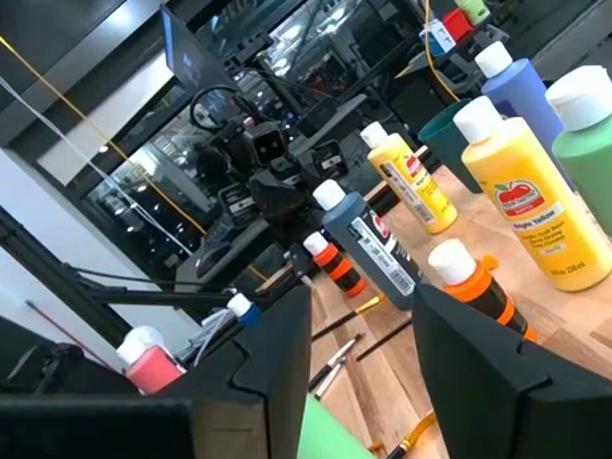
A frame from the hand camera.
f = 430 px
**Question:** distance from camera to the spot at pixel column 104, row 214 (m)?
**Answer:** 3.65 m

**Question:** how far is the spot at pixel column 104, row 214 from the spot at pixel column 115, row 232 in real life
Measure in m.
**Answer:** 0.16 m

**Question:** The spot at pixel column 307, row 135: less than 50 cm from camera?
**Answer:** Nope

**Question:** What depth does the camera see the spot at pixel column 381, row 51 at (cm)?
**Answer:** 355 cm

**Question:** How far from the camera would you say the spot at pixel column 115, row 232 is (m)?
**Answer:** 3.69 m

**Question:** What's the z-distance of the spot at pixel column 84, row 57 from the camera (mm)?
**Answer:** 3410 mm

